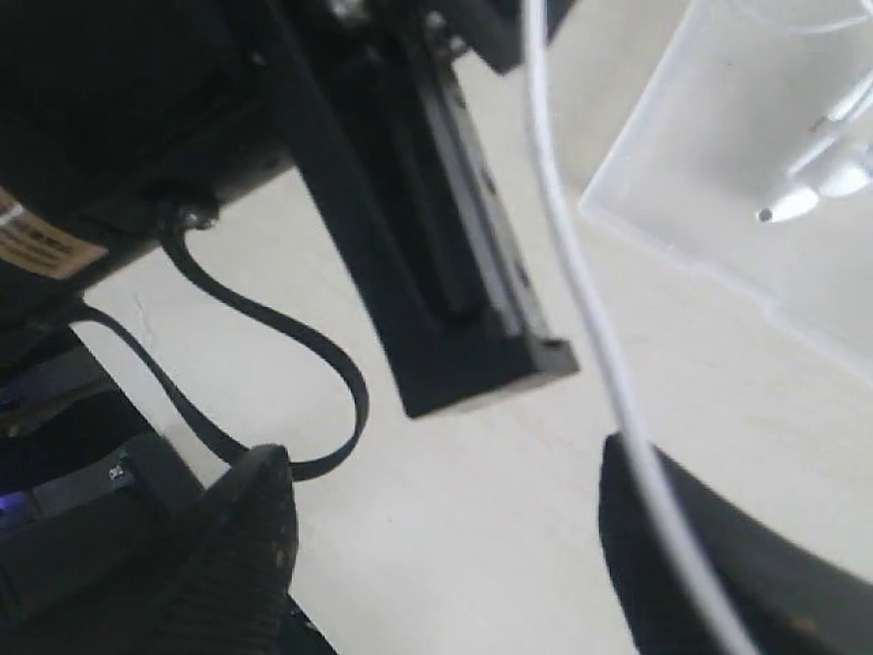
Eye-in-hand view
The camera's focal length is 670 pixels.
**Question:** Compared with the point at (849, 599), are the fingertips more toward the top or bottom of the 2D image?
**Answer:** Top.

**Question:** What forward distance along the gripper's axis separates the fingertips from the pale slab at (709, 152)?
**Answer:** 4.5 inches.

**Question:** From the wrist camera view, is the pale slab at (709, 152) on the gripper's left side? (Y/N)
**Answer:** N.

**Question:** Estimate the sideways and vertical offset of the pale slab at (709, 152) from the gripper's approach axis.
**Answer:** Right 3.4 inches, up 1.7 inches.

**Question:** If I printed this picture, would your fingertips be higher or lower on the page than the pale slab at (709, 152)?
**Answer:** Lower.

